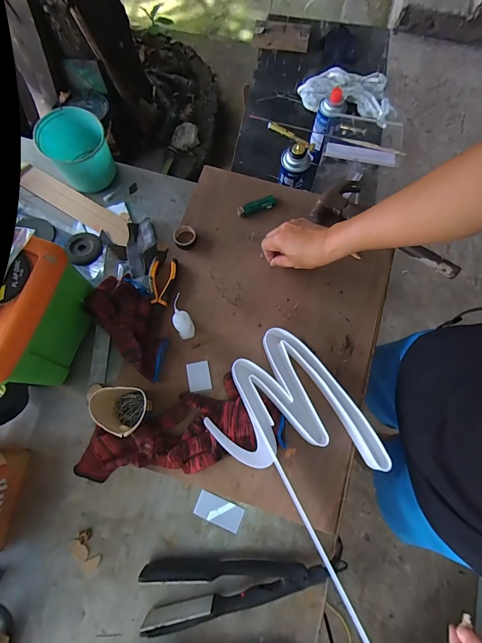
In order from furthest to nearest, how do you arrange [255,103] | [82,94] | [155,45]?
[155,45]
[82,94]
[255,103]

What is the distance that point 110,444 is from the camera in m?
0.529

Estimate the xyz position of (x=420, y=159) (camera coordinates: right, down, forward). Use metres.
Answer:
(0.856, -0.773, 1.583)

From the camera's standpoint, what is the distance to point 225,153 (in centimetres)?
150.9

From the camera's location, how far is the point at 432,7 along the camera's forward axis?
179.4 cm

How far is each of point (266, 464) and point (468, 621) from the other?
0.317 meters

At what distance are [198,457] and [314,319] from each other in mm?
314

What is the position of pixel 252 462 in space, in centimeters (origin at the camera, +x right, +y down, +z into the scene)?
(1.9, 22.4, 52.8)

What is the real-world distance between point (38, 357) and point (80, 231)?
0.301 m

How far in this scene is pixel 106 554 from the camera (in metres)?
0.528

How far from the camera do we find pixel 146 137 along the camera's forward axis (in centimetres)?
142.0

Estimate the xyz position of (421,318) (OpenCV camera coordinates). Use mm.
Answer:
(759, -13, 1396)

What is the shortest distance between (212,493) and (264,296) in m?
0.352

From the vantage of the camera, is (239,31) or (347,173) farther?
(239,31)

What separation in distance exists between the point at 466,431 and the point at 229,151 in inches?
58.31

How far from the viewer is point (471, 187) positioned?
0.357 metres

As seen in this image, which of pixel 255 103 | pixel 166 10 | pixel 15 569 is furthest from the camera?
pixel 166 10

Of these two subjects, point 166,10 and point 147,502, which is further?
point 166,10

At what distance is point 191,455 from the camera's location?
1.754 ft

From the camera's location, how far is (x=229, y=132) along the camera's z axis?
1534 millimetres

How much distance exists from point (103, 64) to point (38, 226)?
35.98 inches

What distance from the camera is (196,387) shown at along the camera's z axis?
581 millimetres

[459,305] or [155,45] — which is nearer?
[459,305]
